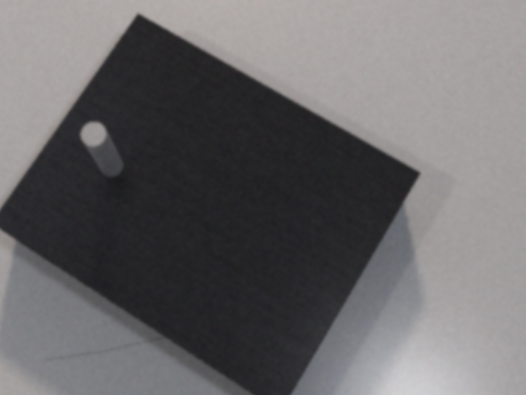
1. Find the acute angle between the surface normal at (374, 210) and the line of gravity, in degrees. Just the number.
0
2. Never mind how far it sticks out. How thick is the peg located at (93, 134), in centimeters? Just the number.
0.9
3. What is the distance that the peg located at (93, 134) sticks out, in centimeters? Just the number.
4.1
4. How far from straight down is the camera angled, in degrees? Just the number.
14
